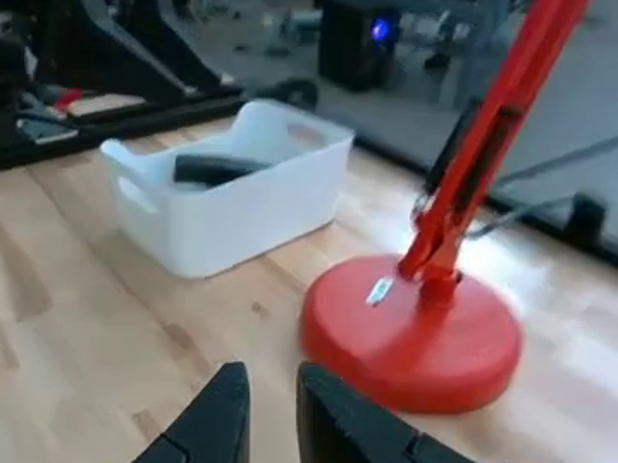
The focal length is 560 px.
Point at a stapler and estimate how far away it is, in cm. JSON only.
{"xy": [219, 164], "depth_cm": 52.0}
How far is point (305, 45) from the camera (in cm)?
423.4
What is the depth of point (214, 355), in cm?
39.0
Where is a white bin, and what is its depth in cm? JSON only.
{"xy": [241, 207], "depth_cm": 43.9}
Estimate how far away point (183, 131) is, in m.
0.726
